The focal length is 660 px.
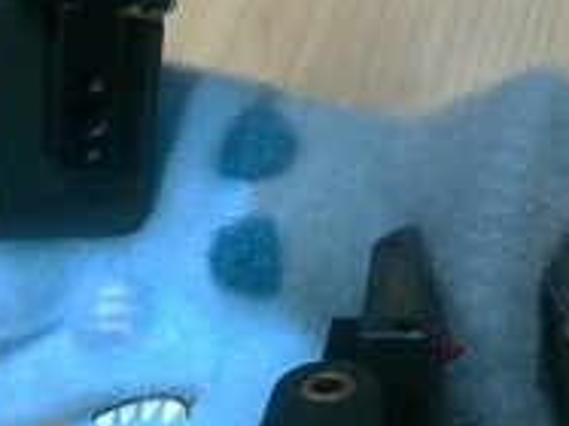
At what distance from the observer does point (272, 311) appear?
104mm

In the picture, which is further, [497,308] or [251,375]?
[251,375]

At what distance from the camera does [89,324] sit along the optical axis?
134 mm

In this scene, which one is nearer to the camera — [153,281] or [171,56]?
[153,281]

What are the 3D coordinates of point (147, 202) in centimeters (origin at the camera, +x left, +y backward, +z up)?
(2.6, -13.9, 0.2)

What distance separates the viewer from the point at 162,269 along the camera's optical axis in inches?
5.32

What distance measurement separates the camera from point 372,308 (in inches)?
3.09

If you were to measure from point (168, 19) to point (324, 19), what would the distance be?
3.87 inches

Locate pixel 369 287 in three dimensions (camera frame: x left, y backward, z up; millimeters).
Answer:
(-11, -83, -9)

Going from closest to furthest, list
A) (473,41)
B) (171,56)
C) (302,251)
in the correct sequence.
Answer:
(302,251) < (473,41) < (171,56)

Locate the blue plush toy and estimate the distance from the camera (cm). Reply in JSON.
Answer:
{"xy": [229, 263], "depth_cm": 11.1}

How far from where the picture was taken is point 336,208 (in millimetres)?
104

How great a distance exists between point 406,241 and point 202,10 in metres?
0.310

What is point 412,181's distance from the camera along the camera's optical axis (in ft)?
0.330

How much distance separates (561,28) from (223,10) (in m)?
0.180

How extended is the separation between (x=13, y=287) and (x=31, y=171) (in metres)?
0.023

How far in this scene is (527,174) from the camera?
0.087 meters

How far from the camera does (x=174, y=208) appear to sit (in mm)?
138
